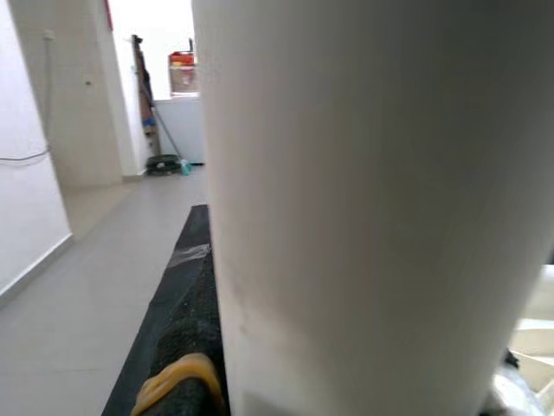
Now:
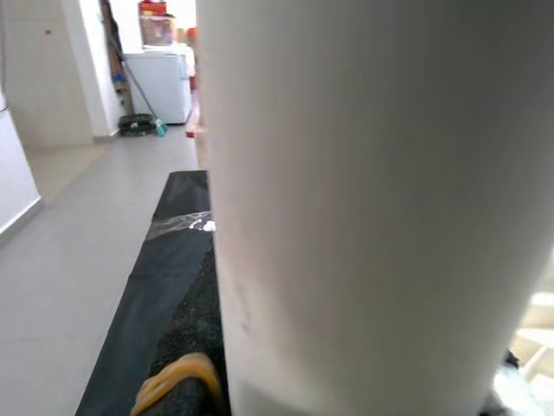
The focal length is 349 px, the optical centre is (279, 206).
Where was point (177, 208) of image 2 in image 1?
[198, 238]
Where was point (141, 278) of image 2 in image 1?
[161, 303]
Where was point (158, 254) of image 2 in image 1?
[178, 280]
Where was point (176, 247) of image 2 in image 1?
[195, 274]
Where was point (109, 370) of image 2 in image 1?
[128, 387]
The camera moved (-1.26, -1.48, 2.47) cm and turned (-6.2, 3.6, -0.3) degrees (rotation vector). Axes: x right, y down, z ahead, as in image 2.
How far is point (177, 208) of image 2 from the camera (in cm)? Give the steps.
Match in image 1: (198, 238)
Lens distortion: small
Without the rotation = (198, 238) rotated by (6.2, -3.6, 0.3) degrees = (175, 200)
Parallax in y = 200 - 208 = -8 px, too small to triangulate
Depth by eye: about 63.6 cm
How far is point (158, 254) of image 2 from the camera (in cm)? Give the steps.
Match in image 1: (178, 280)
Lens distortion: small
Without the rotation = (178, 280) rotated by (6.2, -3.6, 0.3) degrees = (155, 242)
Parallax in y = 242 - 254 = -12 px
Pixels from centre = 242 - 206 = 36 px
Depth = (focal length * move down - pixels from centre * move ahead) / parallax = (349 * (-1.48) - 36 * 2.47) / (-12) = (-516.52 - 88.92) / (-12) = -605.44 / (-12) = 50.5 cm
